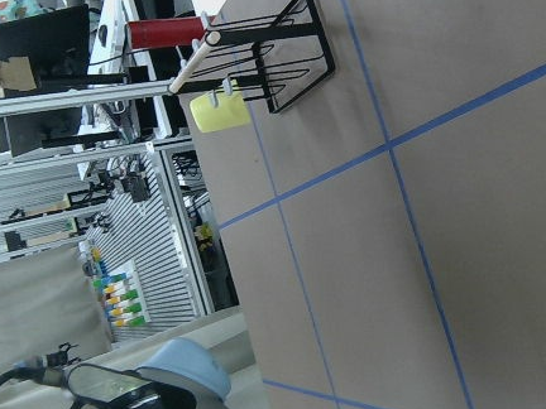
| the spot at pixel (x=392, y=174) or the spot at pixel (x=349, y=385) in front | spot at pixel (x=392, y=174) |
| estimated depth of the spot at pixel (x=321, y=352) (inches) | 44.5 |
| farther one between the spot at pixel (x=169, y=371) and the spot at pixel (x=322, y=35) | spot at pixel (x=322, y=35) |
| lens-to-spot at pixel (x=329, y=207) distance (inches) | 38.1 |
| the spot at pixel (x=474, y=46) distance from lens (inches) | 23.7 |
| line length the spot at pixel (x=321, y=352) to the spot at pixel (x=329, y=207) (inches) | 12.8 |
